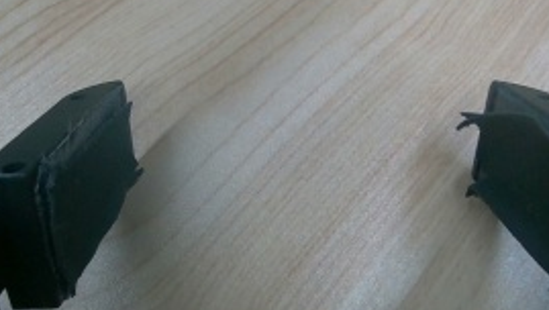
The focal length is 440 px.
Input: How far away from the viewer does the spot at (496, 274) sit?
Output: 10.2 centimeters
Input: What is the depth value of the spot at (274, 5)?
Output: 12.4 centimeters
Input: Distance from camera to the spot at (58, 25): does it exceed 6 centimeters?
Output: Yep
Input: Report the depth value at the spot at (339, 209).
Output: 10.6 centimeters
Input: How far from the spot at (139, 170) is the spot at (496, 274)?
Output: 8.6 centimeters
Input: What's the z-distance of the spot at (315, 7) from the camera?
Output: 12.4 centimeters
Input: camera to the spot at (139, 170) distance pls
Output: 10.8 centimeters
